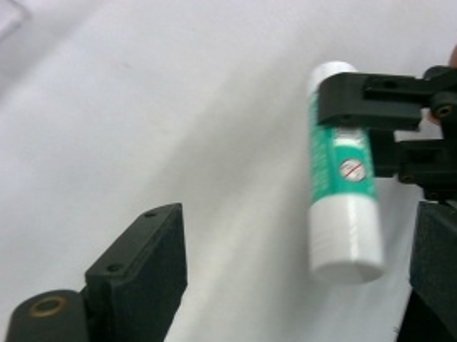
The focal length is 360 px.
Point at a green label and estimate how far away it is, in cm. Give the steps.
Location: (340, 156)
Opposite edges: (312, 149), (369, 147)
Apparent span = √((369 - 312)² + (149 - 147)²) = 57 px
True span ≈ 2.3 cm
Depth = focal length · true span / apparent span = 360 · 2.3 / 57 = 14.5 cm
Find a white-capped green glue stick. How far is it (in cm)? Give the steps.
Location: (344, 215)
Opposite edges: (312, 172), (373, 172)
Apparent span = 373 - 312 = 61 px
True span ≈ 2.4 cm
Depth = focal length · true span / apparent span = 360 · 2.4 / 61 = 14.2 cm
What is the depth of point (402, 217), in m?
0.253
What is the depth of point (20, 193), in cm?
18.2
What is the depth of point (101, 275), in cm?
6.8
